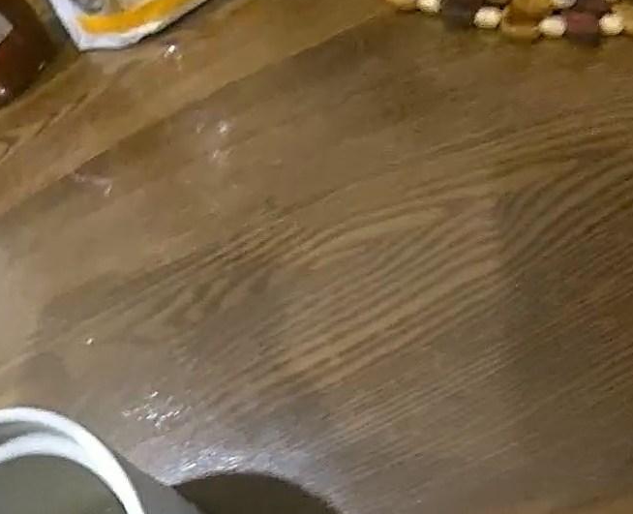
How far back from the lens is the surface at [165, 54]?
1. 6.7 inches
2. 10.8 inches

2

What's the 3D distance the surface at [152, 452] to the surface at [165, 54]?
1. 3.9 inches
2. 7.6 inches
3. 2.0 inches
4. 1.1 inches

2

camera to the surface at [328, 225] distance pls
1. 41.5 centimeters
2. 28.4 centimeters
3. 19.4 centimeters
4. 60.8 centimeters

3

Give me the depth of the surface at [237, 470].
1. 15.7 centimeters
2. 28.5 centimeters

1

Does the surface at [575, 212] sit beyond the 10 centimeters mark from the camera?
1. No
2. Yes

2

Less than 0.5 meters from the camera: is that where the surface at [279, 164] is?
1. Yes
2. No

1

